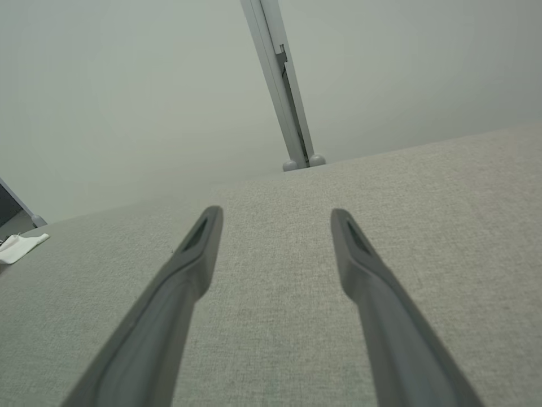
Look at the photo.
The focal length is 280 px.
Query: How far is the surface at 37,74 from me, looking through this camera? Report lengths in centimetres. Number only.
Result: 69.3
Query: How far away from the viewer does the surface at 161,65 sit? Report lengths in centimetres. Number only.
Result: 62.7
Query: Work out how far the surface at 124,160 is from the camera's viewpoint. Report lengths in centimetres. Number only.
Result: 79.2
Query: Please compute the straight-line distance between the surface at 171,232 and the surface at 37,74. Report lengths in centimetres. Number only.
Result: 68.2
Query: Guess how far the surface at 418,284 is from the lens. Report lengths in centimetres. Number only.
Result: 19.1
